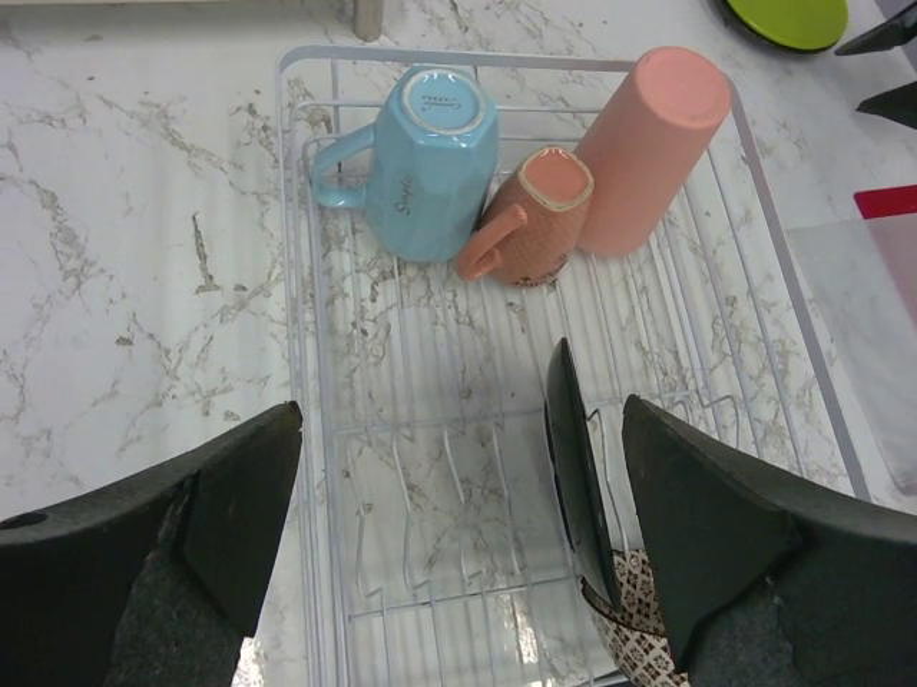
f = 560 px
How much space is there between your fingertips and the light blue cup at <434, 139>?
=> 199 mm
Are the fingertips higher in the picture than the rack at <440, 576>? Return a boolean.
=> true
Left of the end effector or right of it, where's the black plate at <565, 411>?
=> right
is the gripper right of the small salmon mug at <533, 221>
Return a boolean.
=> false
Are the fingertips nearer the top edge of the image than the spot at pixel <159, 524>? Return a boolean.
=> true
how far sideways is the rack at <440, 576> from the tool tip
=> left: 15 mm
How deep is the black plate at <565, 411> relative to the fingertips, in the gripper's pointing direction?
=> 64 mm
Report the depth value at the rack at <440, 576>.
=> 355 mm
